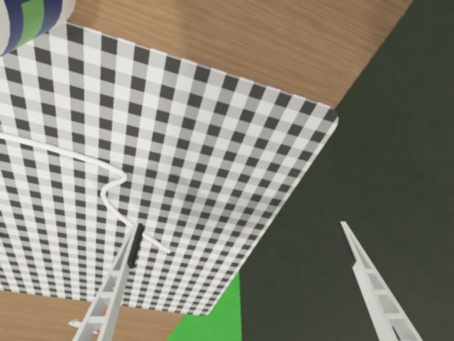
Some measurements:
Q1. How far to go forward till I'm level with the key @ (x=77, y=323)? Use mm.
A1. The axial distance from the jaws to the key @ (x=77, y=323) is 57mm.

Q2. How far off are the gripper fingertips from the spot at pixel (x=158, y=102)? Use mm.
A2. The spot at pixel (x=158, y=102) lies roughly 87mm from the fingertips.

Q3. If you want to line up with the key @ (x=77, y=323), is it a left or a right move?
A3. Relative to the end effector, the key @ (x=77, y=323) falls on the left.

Q4. Hey, is the spot at pixel (x=17, y=225) within 500mm of your fingertips right now?
A4. yep

